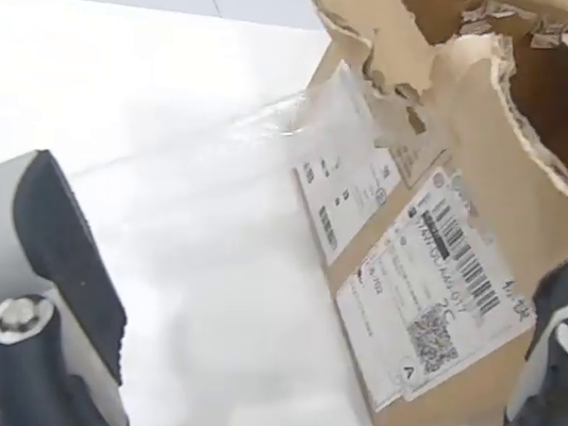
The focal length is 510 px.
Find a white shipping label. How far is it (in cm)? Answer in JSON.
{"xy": [431, 300], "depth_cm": 25.4}
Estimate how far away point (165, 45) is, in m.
0.433
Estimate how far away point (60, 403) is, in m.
0.071
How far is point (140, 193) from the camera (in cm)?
33.3
